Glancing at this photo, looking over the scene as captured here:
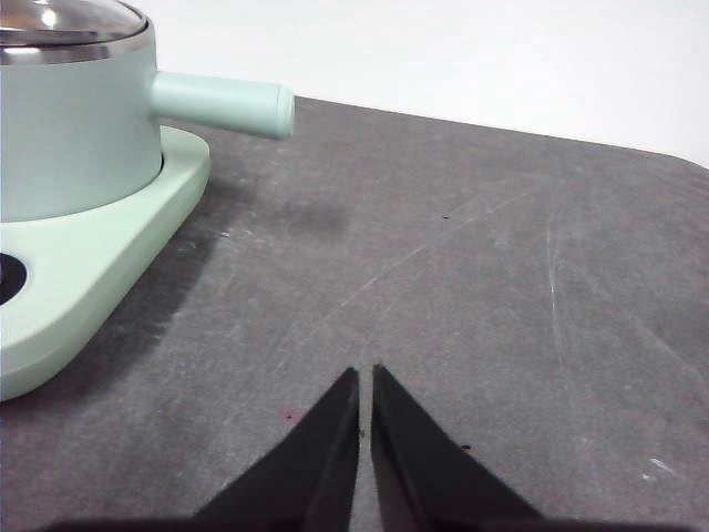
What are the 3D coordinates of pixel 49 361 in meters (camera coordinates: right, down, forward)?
(-0.134, 0.042, 0.214)

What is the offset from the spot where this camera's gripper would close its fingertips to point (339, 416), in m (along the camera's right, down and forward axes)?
(-0.006, -0.001, -0.028)

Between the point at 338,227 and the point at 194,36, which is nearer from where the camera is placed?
the point at 338,227

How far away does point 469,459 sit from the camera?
0.080 m

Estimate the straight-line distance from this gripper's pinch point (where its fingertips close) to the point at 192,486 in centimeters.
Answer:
13.5

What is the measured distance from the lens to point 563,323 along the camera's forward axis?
347 mm

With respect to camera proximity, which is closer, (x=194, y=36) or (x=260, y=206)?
(x=260, y=206)

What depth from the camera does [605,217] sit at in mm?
500

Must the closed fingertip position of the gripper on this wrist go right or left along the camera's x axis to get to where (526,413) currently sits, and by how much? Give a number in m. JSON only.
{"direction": "right", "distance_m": 0.088}

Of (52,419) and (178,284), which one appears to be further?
(178,284)

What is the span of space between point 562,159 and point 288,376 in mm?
502

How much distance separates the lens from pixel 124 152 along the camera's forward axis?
284 mm

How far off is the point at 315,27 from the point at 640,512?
0.612 meters

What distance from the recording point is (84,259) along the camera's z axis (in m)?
0.243

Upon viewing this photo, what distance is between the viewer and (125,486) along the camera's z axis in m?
0.211

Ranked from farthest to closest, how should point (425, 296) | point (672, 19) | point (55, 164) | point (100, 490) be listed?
point (672, 19)
point (425, 296)
point (55, 164)
point (100, 490)

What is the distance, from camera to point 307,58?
2.160 feet

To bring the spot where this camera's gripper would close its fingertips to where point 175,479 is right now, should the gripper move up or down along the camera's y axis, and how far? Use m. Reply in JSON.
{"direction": "down", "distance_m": 0.063}

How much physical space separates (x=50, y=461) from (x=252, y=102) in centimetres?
20.3

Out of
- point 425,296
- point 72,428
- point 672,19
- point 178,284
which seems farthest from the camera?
point 672,19

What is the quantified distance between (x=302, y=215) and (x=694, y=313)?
1.030 ft

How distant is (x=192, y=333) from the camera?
11.36 inches

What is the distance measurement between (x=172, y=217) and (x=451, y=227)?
0.235 meters

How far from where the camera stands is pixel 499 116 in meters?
0.681

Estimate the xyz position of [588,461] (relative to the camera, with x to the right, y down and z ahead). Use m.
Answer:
(0.114, 0.100, 0.254)

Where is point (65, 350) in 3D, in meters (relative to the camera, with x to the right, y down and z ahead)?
(-0.131, 0.038, 0.221)

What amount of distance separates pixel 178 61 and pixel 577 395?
0.636 meters
